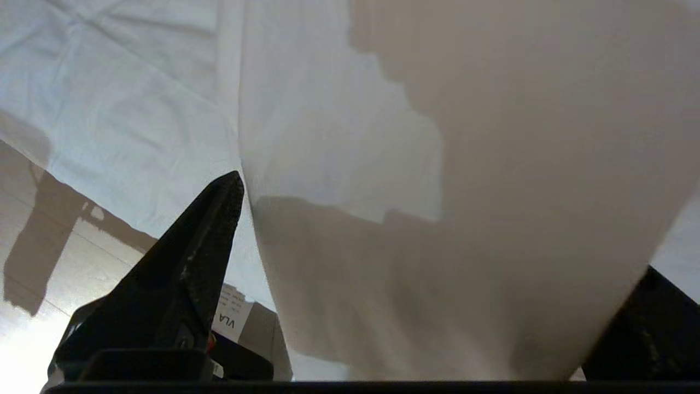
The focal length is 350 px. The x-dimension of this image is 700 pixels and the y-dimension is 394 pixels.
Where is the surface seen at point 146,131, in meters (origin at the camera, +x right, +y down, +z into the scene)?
(-0.171, -0.055, 0.292)

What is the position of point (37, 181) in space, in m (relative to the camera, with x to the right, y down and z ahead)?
(-1.025, -0.051, 1.141)

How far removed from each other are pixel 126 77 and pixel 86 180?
10.1 centimetres

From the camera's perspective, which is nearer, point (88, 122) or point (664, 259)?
point (664, 259)

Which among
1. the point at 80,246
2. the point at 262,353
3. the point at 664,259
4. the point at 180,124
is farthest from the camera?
the point at 80,246

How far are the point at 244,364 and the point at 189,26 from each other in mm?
594

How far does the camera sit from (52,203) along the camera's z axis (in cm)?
112.5

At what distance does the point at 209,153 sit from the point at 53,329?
4.112 ft

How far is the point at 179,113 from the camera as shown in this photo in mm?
288

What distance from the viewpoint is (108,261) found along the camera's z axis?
107.8 cm

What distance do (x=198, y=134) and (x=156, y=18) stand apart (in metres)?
0.118

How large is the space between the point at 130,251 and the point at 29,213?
0.403 meters

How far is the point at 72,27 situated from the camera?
319mm

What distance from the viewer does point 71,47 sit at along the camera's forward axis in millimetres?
316

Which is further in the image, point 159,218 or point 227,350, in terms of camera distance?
point 227,350

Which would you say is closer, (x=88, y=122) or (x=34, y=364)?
(x=88, y=122)

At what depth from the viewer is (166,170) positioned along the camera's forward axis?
28.7 cm

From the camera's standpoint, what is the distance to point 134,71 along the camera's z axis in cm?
30.1

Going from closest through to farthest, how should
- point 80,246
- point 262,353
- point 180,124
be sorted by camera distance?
point 180,124
point 262,353
point 80,246

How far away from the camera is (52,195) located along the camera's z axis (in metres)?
1.127

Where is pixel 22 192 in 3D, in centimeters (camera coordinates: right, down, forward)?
(-108.1, -1.6, 114.9)

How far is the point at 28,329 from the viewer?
3.676ft

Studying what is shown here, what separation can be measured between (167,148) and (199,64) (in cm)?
7.5
